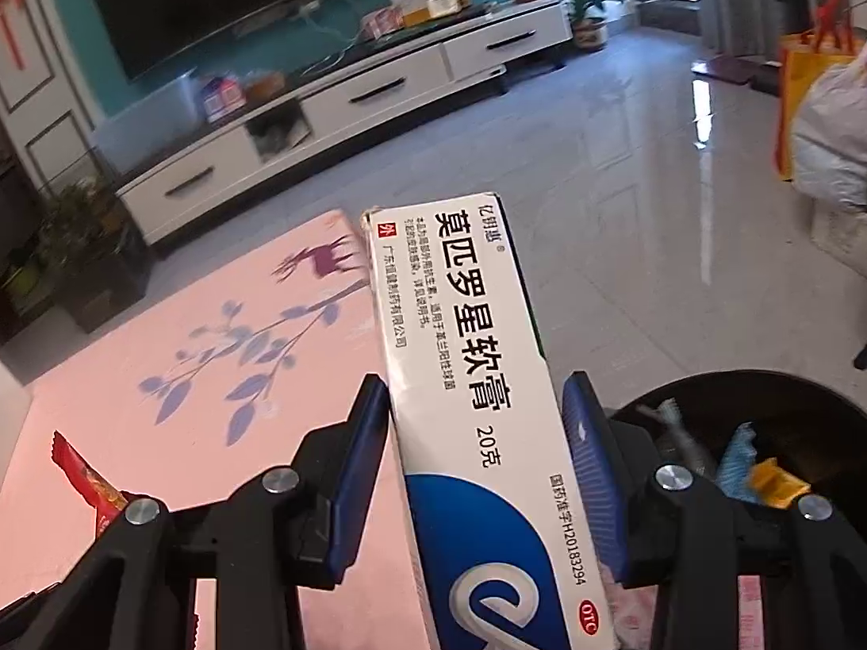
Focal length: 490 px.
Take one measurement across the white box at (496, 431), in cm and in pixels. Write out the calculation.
Actual size ≈ 3.9 cm
Endpoints: (400, 455), (560, 417)
Size in the image = √((560 − 400)² + (455 − 417)²) = 164 px
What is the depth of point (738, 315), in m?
0.811
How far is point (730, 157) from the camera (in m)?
1.217
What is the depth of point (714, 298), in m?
0.858
